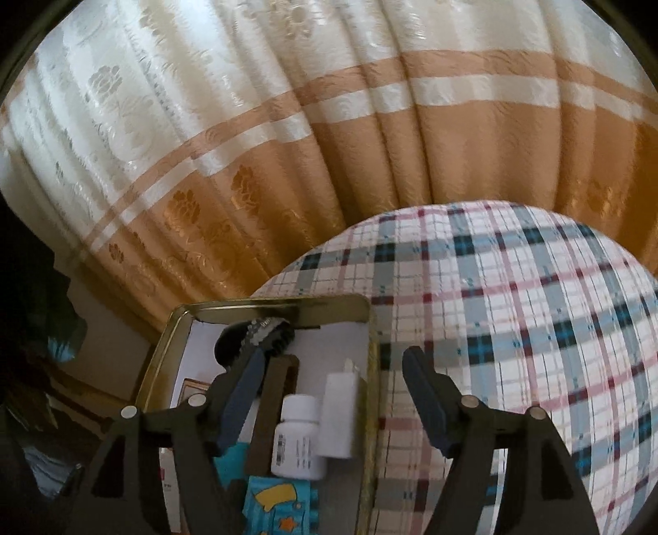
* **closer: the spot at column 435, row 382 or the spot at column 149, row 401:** the spot at column 435, row 382
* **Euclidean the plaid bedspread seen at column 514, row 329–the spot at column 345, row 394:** 14.2 cm
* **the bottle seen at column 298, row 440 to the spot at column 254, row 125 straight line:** 41.6 cm
